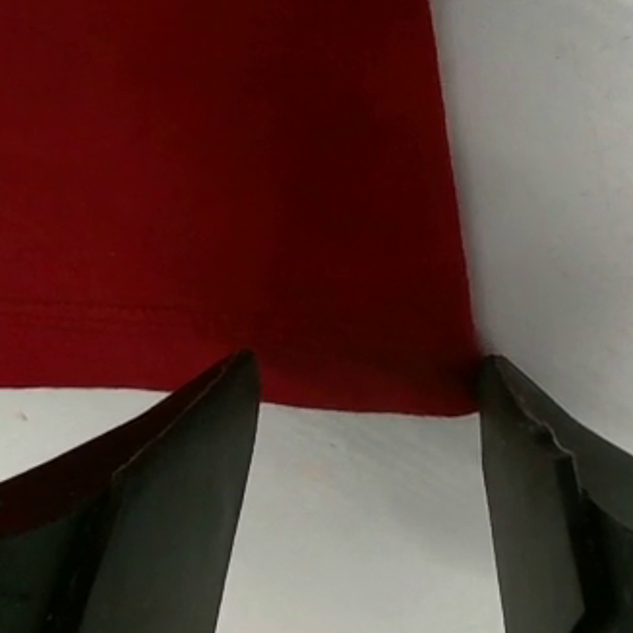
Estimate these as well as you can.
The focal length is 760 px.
how far left or right do the fingers have to go to be in line with the dark red tee at column 128, row 105
Measure in centimeters. -> left: 4.0
I need the approach-axis distance from the fingertips to the dark red tee at column 128, row 105. Measure in centimeters. -> 2.4
